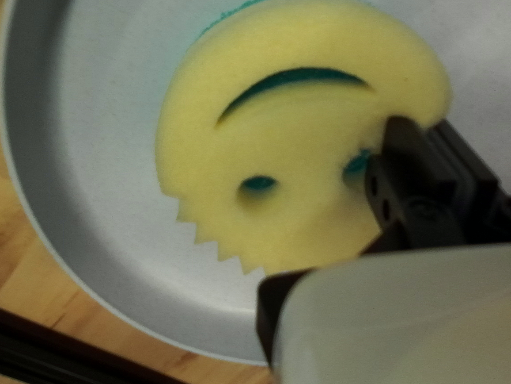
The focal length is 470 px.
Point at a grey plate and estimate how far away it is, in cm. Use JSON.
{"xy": [115, 144], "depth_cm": 19.3}
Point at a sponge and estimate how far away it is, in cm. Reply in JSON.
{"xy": [290, 127], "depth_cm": 14.7}
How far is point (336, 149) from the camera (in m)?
0.152
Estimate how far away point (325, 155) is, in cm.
15.3
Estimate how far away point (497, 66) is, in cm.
18.8
